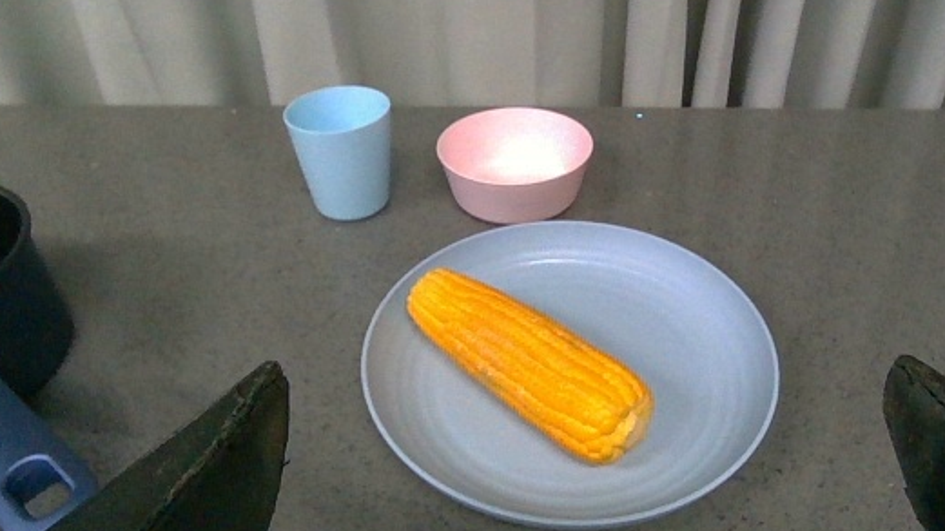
Operator: whats the distance gripper tips -> the corn at <543, 370>
Report lengths in millimeters.
Robot: Roughly 269 millimeters.
